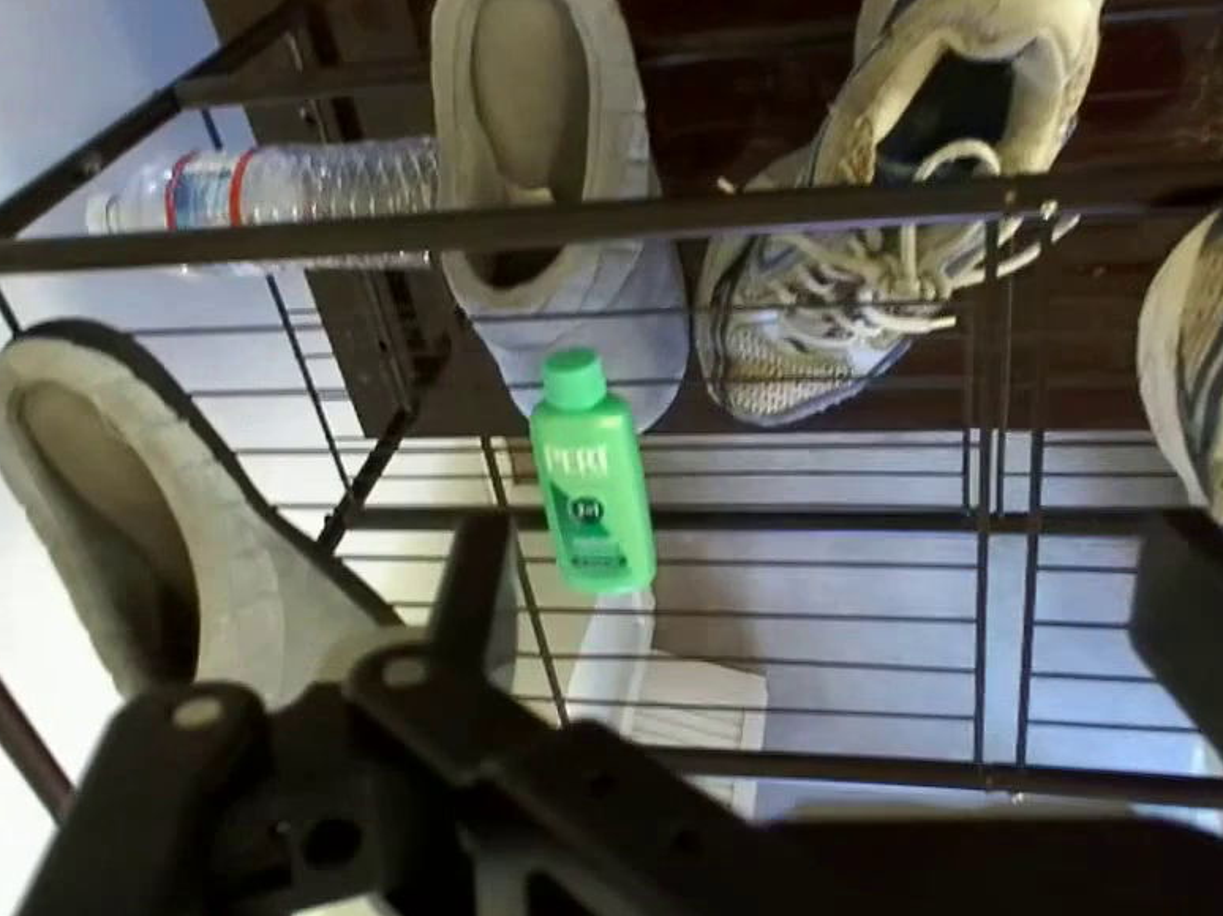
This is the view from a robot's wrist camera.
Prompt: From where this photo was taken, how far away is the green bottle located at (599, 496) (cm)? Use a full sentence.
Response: Measured from the camera, the green bottle located at (599, 496) is 42.7 cm away.

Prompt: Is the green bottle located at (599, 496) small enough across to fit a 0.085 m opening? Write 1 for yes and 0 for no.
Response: 1

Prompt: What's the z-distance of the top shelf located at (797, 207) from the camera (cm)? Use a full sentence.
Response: From the lens, the top shelf located at (797, 207) is about 36.7 cm away.

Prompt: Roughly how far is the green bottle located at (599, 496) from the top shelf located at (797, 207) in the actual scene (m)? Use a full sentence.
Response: The segment joining the green bottle located at (599, 496) and the top shelf located at (797, 207) has a length of 0.130 m.

